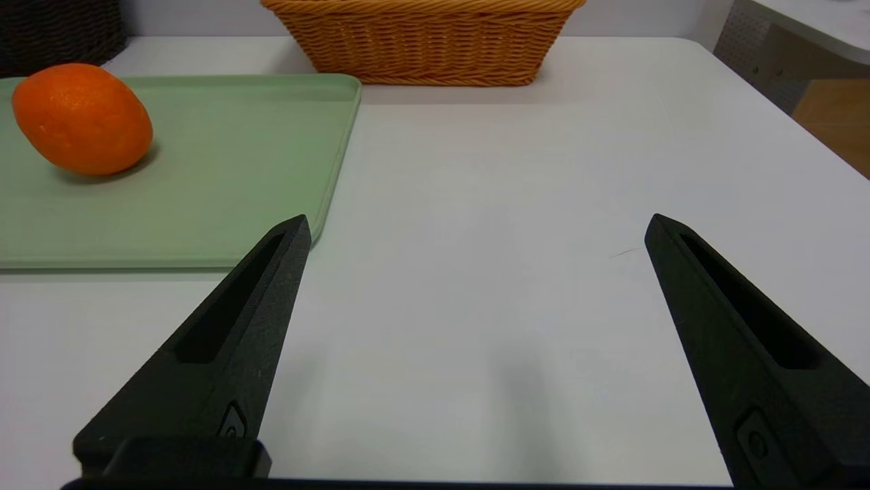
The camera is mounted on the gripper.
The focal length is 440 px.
the orange fruit measured width: 71 millimeters
the tray z distance from camera: 334 millimeters
depth of the orange fruit: 289 millimeters
